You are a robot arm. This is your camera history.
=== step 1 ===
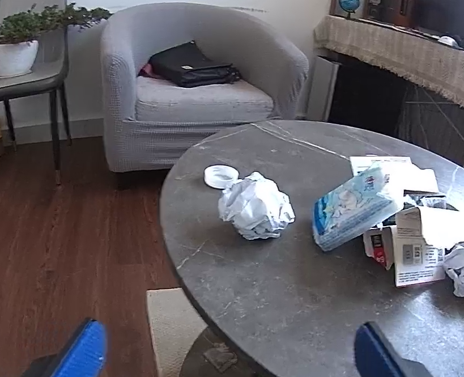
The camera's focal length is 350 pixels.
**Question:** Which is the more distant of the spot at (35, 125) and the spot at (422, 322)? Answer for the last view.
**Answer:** the spot at (35, 125)

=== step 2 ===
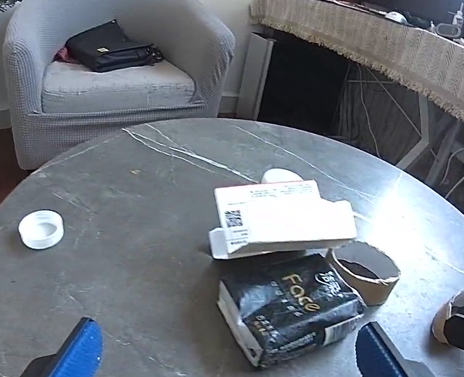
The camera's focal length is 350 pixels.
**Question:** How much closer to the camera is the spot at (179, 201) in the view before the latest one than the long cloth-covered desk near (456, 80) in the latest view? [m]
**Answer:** 0.439m

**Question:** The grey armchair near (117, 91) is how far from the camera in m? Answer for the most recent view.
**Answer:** 0.960m

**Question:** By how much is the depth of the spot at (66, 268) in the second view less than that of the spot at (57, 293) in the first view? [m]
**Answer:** 0.617m

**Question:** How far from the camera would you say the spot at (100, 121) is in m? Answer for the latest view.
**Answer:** 0.980m

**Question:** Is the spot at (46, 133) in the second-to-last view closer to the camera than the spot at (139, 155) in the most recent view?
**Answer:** no

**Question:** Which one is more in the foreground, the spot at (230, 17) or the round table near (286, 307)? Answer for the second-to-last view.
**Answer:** the round table near (286, 307)

